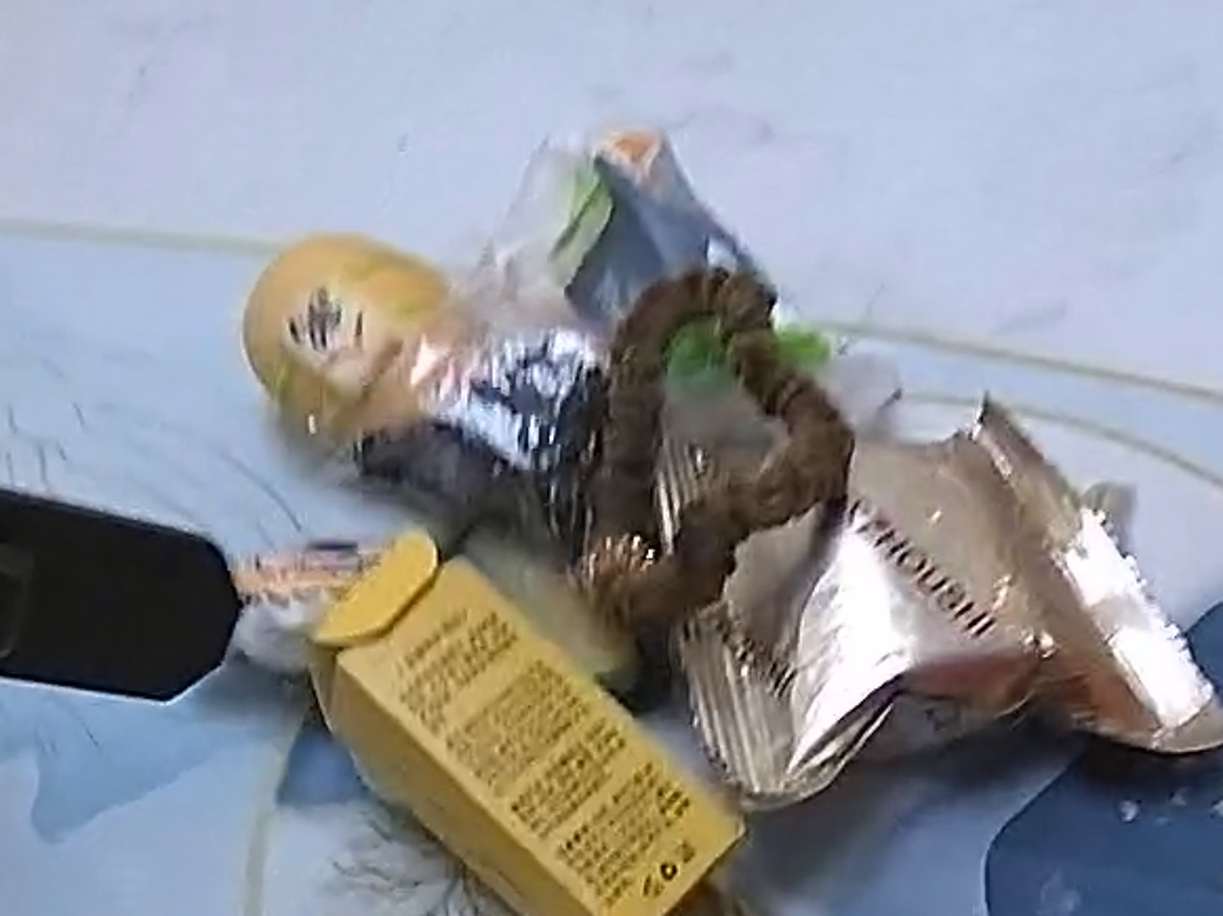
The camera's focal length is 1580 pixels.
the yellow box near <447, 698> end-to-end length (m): 0.08
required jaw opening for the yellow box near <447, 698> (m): 0.04
